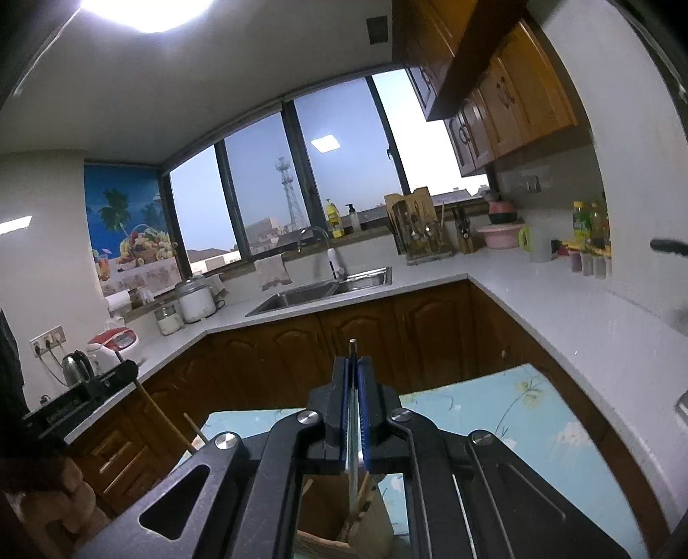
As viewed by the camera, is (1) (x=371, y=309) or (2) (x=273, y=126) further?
(2) (x=273, y=126)

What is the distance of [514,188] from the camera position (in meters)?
1.360

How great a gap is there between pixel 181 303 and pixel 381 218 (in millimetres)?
1502

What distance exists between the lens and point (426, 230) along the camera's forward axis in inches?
55.19

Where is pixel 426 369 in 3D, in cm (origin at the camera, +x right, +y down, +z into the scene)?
(40.2, 43.6, 120.9)

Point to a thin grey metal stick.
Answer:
(353, 435)

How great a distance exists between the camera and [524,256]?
3.386 ft

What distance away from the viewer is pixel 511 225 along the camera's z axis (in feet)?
3.907

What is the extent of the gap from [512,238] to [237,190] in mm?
1968

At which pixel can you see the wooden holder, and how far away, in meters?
[320, 509], 0.198 meters

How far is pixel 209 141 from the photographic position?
181.9cm

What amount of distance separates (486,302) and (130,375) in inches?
39.27

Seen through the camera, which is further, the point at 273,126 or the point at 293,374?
the point at 273,126

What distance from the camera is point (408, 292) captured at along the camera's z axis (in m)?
1.144

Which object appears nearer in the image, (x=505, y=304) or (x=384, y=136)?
(x=505, y=304)

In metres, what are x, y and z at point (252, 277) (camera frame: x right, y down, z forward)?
(-0.673, -0.019, 1.874)

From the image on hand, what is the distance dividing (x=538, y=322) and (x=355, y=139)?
169.6cm

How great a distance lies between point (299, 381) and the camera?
4.397ft

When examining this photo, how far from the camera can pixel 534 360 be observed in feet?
1.630
